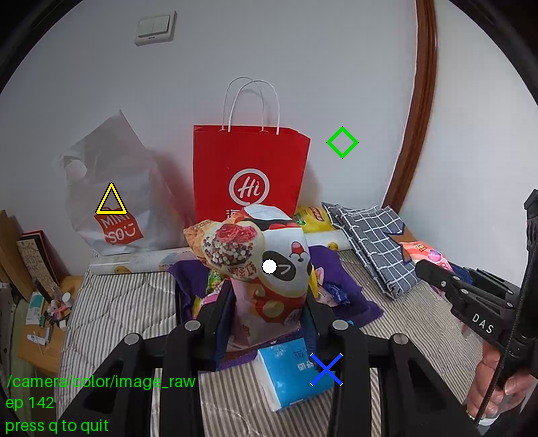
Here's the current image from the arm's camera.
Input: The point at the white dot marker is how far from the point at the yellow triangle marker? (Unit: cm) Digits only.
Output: 34.9
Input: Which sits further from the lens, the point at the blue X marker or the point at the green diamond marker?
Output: point at the green diamond marker
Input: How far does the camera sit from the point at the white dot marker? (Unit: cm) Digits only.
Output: 8.6
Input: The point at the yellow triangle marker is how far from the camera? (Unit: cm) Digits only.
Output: 28.9
